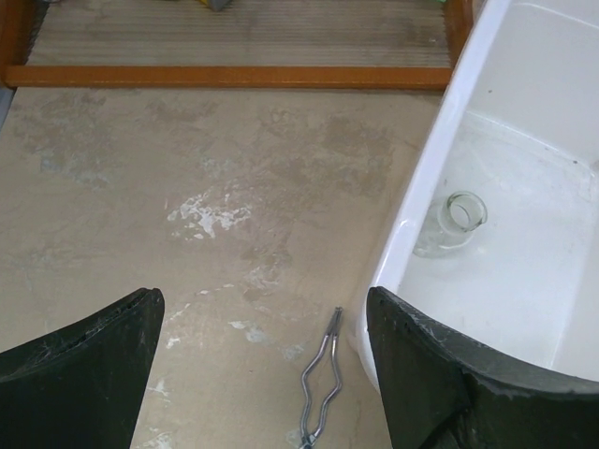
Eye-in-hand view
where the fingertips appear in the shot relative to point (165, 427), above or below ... Above.
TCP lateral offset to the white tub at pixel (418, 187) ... 78mm to the right.
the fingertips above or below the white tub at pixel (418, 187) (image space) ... Below.
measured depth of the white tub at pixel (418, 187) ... 211mm.
